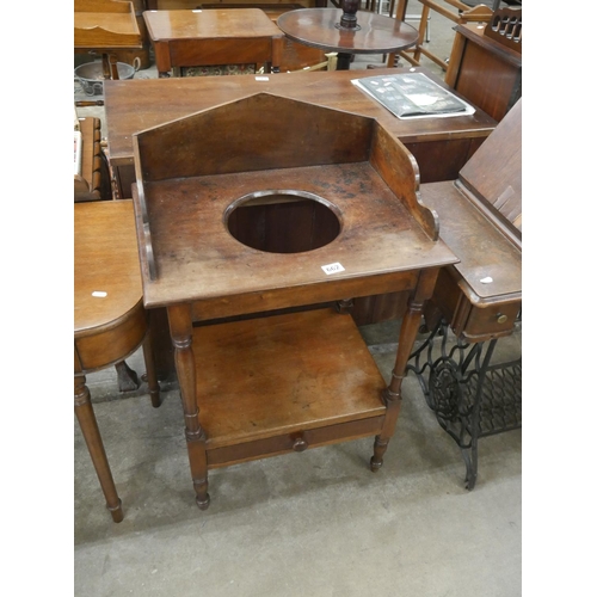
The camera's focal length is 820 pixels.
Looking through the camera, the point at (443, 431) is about 2.47 m away.
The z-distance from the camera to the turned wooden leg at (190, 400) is 1.90 m.
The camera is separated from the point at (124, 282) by 1.86 m.
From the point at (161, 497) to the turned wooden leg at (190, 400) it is 0.46 m.
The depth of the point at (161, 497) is 2.22 m.
